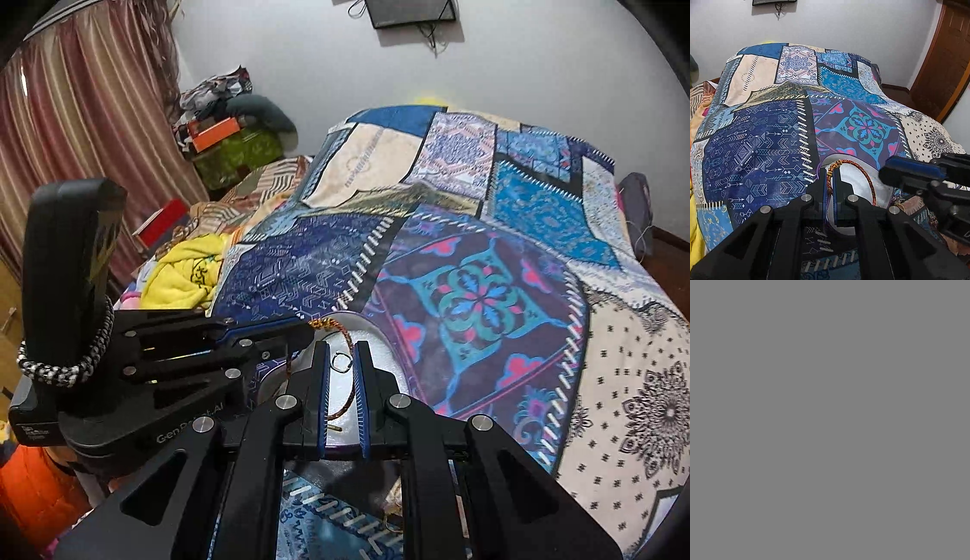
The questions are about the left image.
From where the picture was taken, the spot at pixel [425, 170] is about 487 millimetres away.
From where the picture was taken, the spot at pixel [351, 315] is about 187 millimetres away.
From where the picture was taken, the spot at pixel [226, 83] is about 1175 millimetres away.
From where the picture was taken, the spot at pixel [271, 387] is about 164 millimetres away.
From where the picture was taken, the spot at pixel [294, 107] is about 1384 millimetres away.
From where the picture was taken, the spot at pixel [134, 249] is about 1369 millimetres away.
